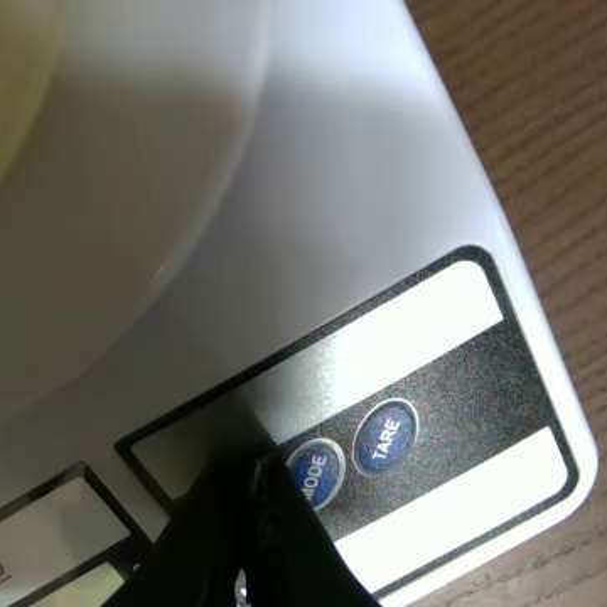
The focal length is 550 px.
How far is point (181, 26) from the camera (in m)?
0.07
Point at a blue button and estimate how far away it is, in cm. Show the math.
Position in the image: (385, 437)
Endpoints: (355, 467), (414, 408)
Span in pixels = sqrt((414 - 355)**2 + (467 - 408)**2) = 83 px
Physical span ~ 1.4 cm
Distance = focal length * physical span / span in pixels = 550 * 1.4 / 83 = 9.3 cm
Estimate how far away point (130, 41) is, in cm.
6.6
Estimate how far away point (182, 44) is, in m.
0.07
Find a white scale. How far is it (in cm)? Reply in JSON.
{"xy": [348, 304], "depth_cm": 8.6}
